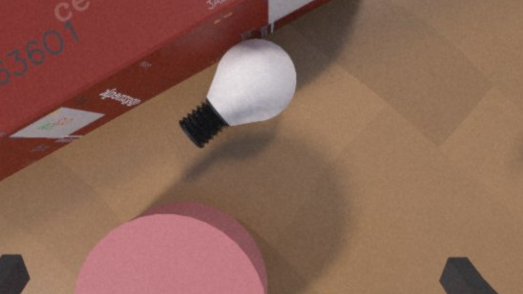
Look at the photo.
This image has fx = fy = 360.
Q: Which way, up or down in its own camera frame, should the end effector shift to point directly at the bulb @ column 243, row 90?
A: Shift up, then it points at the bulb @ column 243, row 90.
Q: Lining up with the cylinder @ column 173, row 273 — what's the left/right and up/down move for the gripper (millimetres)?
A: About 18mm to the left and 10mm down.
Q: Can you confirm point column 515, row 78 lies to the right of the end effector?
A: Yep.
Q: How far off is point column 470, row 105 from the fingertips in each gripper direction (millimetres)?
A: Go 78mm to the right, 29mm up and 44mm forward.
